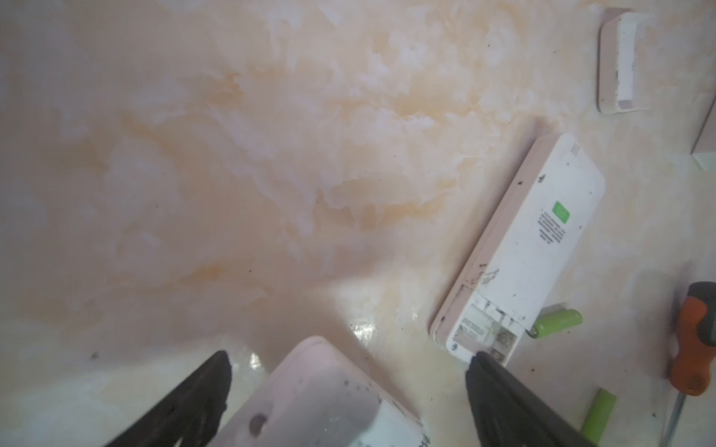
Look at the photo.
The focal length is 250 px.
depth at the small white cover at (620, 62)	16.1 cm.
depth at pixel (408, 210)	13.7 cm.
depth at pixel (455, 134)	14.0 cm.
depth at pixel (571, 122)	16.6 cm.
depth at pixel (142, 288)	10.4 cm.
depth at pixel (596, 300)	19.7 cm.
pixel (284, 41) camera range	10.9 cm.
